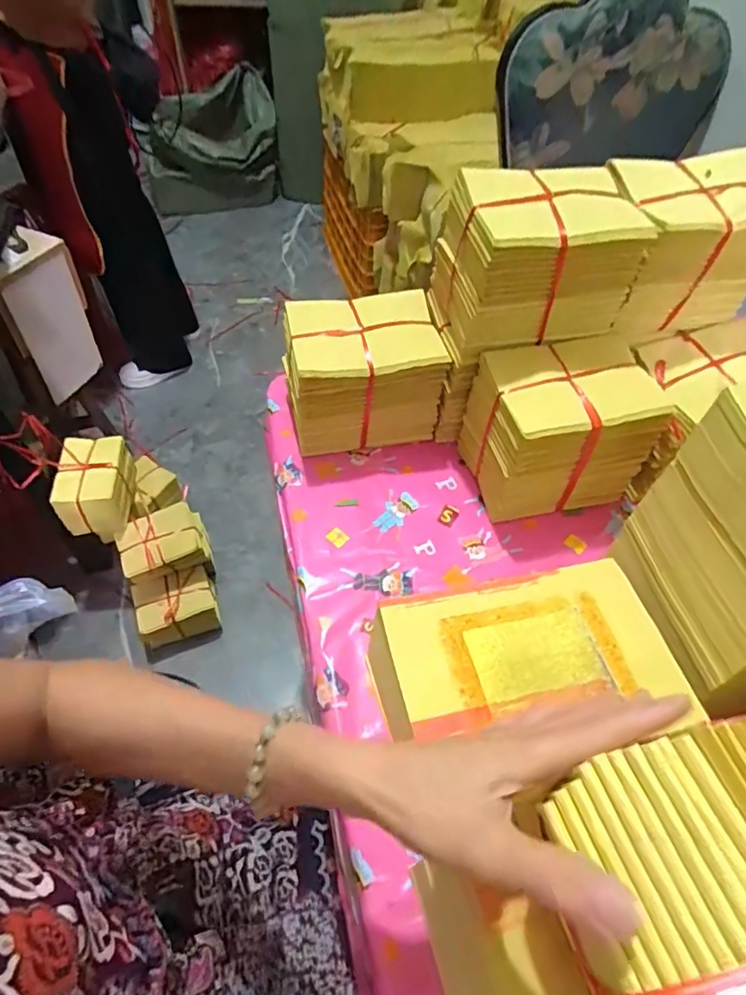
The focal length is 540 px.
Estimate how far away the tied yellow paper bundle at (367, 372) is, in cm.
63.1
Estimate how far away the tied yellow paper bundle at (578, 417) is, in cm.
58.5
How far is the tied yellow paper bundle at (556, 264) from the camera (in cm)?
54.0
